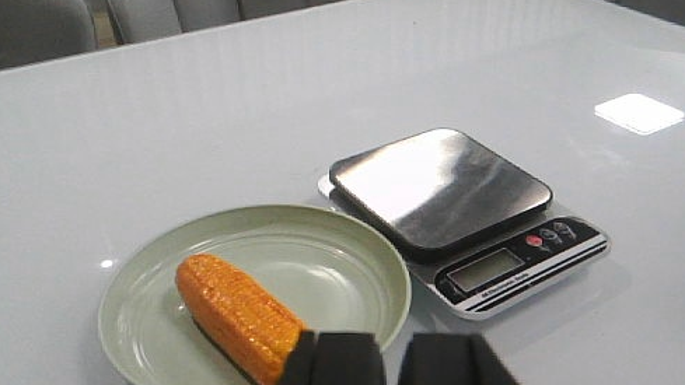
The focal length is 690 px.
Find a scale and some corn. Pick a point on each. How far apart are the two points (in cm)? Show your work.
Scale: pixel (479, 231), depth ~ 48.8 cm
Corn: pixel (243, 318), depth ~ 40.0 cm
Gap across the image ~ 15.7 cm
Depth gap = 48.8 - 40.0 = 8.8 cm
Distance = sqrt(gap across the image**2 + depth gap**2) = sqrt(15.7**2 + 8.8**2) = 18.0 cm
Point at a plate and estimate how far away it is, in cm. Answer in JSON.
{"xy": [329, 266], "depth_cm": 49.6}
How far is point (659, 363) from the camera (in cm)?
43.7
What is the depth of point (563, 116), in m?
0.720
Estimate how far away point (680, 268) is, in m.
0.516
